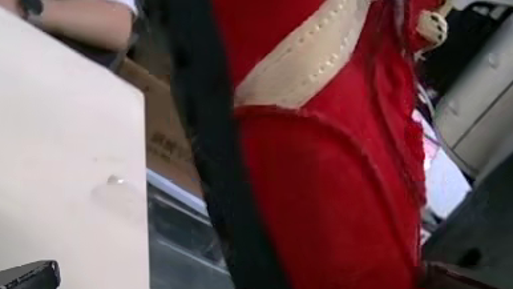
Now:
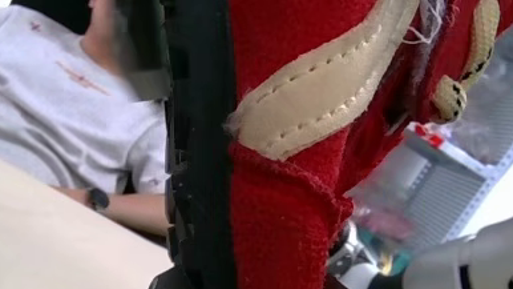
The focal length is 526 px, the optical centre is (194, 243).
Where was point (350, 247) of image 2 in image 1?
hidden
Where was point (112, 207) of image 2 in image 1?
[46, 13]
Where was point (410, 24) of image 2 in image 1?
moved
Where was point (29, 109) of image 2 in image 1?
out of view
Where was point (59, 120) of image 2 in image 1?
out of view
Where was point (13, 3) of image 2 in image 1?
out of view
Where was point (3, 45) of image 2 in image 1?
out of view
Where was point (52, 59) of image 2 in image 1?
out of view
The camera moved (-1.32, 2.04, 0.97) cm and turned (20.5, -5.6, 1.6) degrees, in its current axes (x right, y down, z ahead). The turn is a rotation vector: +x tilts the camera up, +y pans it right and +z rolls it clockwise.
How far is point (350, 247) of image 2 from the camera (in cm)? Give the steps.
In image 1: hidden, so can't triangulate
Depth ≈ 37.5 cm
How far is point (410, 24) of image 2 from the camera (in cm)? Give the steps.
In image 1: it moved, so can't triangulate
Depth ≈ 7.9 cm
